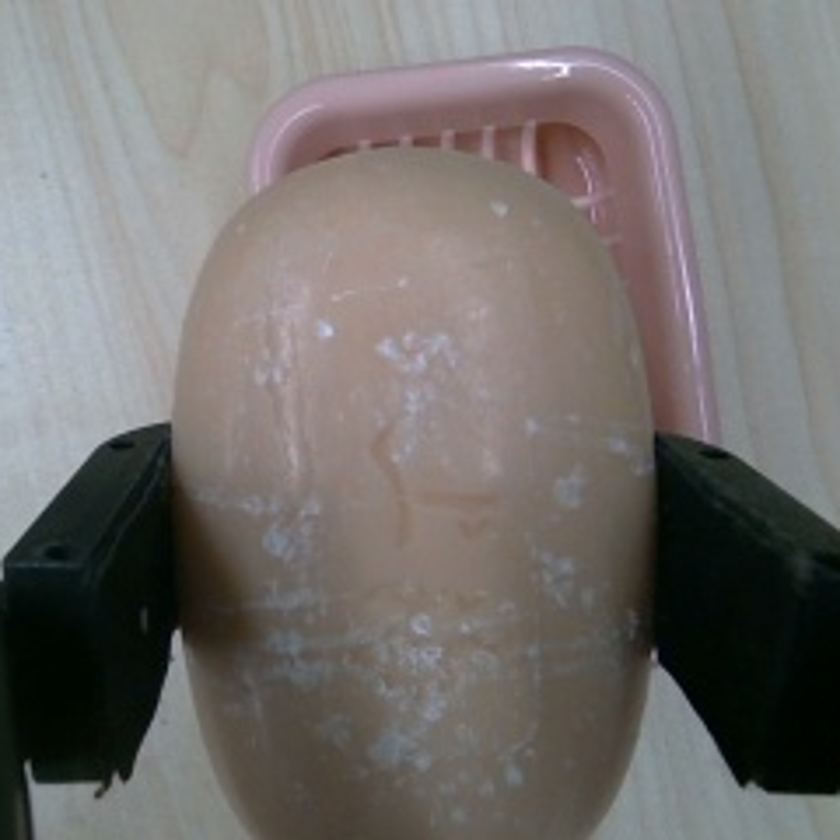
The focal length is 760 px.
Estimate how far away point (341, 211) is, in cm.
7.8
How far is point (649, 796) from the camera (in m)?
0.179
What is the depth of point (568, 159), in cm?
15.6
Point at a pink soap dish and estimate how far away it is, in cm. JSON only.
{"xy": [558, 113], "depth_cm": 15.3}
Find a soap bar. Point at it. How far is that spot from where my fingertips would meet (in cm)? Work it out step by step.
Where the fingertips would meet: pixel (391, 464), depth ≈ 11.2 cm
Soap bar: pixel (418, 495), depth ≈ 7.2 cm
Ahead = object depth − fingertip depth = 7.2 − 11.2 = -4.0 cm
Right of the fingertips ≈ -0.1 cm
Down from the fingertips ≈ 0.1 cm
Straight-line distance = √(ahead² + right² + down²) = √((-4.0)² + (-0.1)² + 0.1²) = 4.0 cm
